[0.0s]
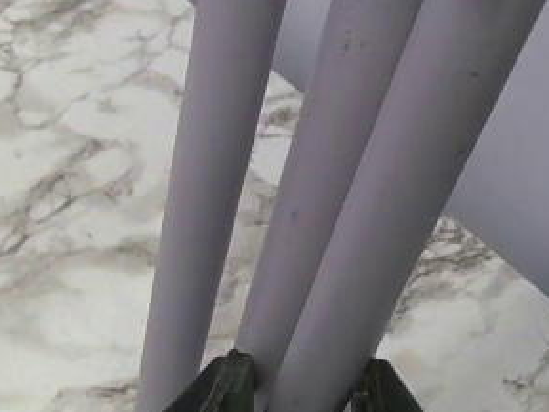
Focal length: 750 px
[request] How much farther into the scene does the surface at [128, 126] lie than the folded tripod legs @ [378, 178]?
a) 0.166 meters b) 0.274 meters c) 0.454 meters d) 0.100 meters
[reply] c) 0.454 meters
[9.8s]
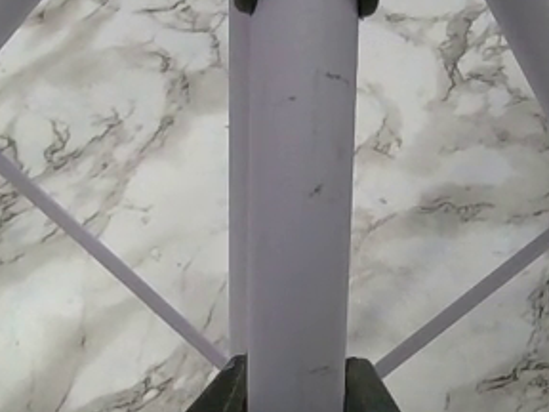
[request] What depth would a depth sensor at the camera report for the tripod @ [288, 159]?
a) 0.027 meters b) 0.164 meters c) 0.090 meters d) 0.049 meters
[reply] c) 0.090 meters
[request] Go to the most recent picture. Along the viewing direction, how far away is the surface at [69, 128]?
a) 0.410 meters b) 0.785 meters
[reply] a) 0.410 meters
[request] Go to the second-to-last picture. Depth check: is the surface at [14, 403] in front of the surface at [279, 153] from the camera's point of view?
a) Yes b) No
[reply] a) Yes
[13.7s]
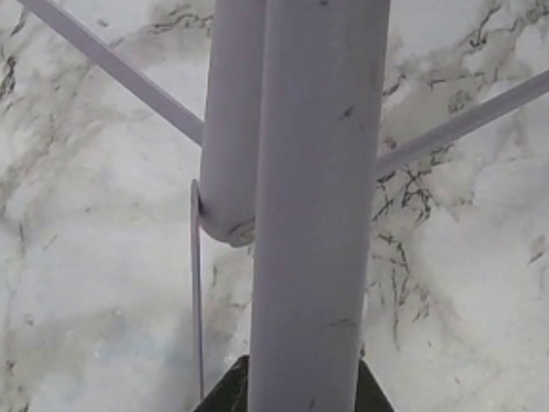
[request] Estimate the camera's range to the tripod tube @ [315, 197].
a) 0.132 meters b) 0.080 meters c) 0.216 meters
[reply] b) 0.080 meters
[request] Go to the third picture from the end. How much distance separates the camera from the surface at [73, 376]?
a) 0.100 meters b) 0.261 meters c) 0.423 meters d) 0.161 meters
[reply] c) 0.423 meters
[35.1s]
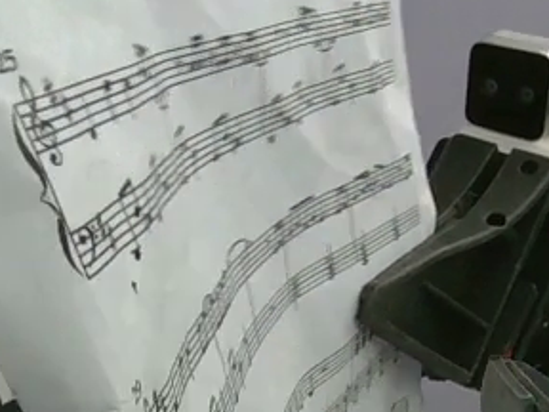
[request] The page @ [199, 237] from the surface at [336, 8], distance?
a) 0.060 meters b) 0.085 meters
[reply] b) 0.085 meters
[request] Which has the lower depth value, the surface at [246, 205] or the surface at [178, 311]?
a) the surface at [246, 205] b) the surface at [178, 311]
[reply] b) the surface at [178, 311]
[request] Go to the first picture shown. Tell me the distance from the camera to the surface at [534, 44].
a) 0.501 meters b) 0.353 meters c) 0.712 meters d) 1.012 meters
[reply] a) 0.501 meters
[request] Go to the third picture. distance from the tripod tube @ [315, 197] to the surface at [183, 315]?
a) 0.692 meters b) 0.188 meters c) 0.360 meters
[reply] b) 0.188 meters
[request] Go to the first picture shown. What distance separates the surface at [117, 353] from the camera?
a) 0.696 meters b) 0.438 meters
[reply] b) 0.438 meters
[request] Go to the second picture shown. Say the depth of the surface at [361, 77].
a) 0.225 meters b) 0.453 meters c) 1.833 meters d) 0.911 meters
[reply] b) 0.453 meters
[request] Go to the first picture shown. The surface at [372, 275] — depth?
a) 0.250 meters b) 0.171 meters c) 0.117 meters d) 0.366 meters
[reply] c) 0.117 meters
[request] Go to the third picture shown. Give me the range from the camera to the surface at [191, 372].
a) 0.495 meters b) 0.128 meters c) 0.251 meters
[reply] c) 0.251 meters
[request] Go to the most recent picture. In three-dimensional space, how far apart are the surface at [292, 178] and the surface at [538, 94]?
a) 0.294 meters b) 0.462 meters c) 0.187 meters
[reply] c) 0.187 meters
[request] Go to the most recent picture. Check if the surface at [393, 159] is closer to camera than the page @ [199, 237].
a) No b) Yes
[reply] a) No
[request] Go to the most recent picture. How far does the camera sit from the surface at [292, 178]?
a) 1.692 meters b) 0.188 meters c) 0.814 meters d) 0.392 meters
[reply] b) 0.188 meters
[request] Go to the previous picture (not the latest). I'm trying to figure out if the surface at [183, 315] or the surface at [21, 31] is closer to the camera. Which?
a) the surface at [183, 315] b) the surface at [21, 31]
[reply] a) the surface at [183, 315]
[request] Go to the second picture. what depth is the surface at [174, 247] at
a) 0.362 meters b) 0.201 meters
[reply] a) 0.362 meters
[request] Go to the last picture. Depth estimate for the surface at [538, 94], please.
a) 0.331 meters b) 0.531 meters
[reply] a) 0.331 meters
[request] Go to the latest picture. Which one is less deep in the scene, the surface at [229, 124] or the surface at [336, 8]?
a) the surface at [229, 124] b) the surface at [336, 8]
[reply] a) the surface at [229, 124]
